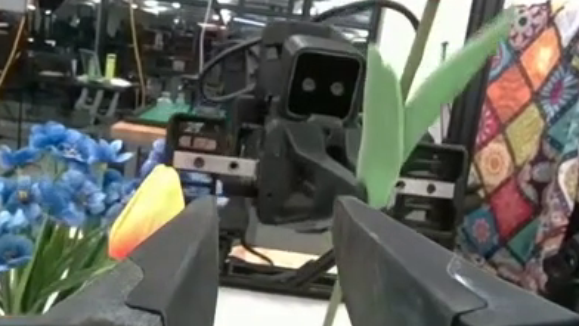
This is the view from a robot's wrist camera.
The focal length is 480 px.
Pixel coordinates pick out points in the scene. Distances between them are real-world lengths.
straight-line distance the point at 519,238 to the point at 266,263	300.8 centimetres
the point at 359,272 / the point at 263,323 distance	67.0 centimetres
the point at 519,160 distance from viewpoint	350.6 centimetres
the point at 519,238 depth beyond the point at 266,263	254.6 centimetres
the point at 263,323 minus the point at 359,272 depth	63.2 centimetres
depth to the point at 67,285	33.1 centimetres
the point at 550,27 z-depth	337.9 centimetres
